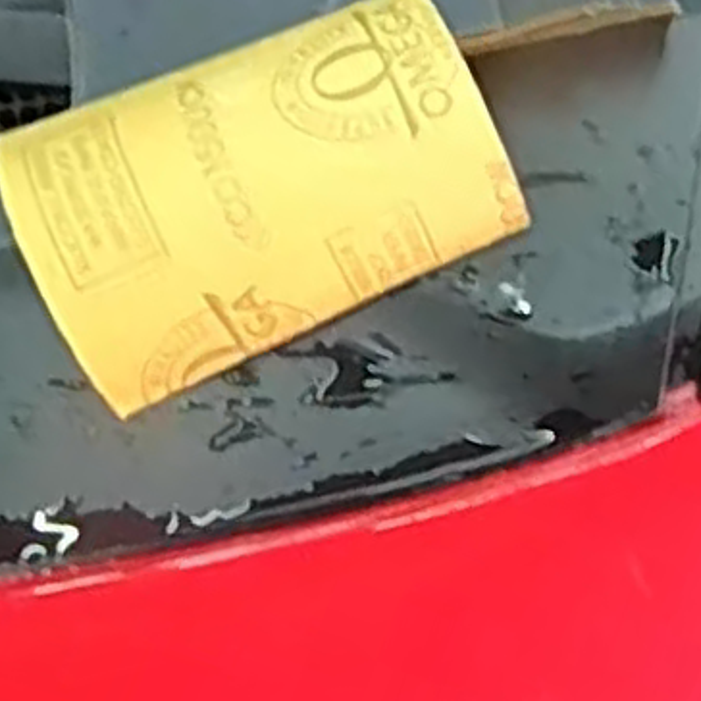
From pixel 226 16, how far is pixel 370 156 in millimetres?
107

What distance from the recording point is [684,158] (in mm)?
393

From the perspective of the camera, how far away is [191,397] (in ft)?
1.300

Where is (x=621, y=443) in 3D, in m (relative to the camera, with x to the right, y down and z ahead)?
(0.084, 0.029, 0.379)

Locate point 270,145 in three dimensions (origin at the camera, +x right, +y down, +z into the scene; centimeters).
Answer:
(-2.2, -5.9, 37.7)

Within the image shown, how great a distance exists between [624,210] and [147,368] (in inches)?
6.10

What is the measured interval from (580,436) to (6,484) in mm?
177

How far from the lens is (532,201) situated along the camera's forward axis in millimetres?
390

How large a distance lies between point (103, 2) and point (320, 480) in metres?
0.190

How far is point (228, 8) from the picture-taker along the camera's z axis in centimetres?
45.0

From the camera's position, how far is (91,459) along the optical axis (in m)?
0.395

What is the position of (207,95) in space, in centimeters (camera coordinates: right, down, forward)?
(-4.2, -7.6, 39.2)

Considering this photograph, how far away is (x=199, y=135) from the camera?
0.381 meters

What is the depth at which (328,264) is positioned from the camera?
38.2cm

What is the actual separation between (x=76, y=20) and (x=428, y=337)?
0.175 m

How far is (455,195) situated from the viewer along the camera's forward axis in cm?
37.7

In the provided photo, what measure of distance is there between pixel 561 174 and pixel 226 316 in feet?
0.372

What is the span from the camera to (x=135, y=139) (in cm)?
38.7
